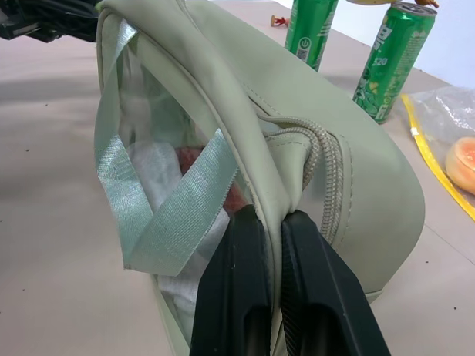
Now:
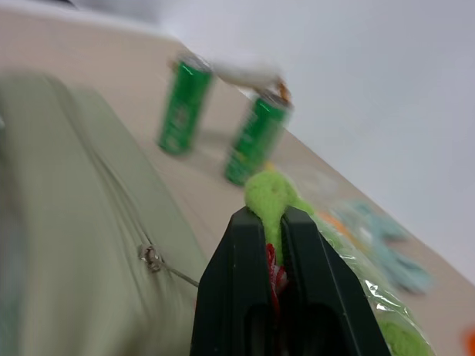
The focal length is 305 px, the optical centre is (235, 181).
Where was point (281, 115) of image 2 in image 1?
[424, 23]
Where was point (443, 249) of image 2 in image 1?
out of view
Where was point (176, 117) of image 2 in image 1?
[297, 54]
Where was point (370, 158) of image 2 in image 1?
out of view
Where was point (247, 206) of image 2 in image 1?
on the gripper
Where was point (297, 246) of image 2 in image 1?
on the gripper
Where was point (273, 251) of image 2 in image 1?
on the gripper
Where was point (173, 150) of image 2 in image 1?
hidden
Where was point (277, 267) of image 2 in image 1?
on the gripper
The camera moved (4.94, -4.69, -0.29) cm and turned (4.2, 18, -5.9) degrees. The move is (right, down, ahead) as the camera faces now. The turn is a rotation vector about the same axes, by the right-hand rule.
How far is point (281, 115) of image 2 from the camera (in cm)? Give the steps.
Same point in image 1: (424, 23)
Lens distortion: small
With the camera's turn undone = (424, 23) rotated by (-4.2, -18, 5.9) degrees = (318, 81)
Shift in x = 318 − 281 = 37 px
Pixels from centre = 318 − 235 = 83 px
Depth = (focal length × move right − pixels from centre × move ahead) / shift = (305 × 4.94 − 83 × (-0.29)) / 37 = (1506.7 − (-24.07)) / 37 = 1530.77 / 37 = 41.4 cm
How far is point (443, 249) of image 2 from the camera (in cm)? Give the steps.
Same point in image 1: out of view, so can't triangulate
Depth by eye ≈ 53.1 cm
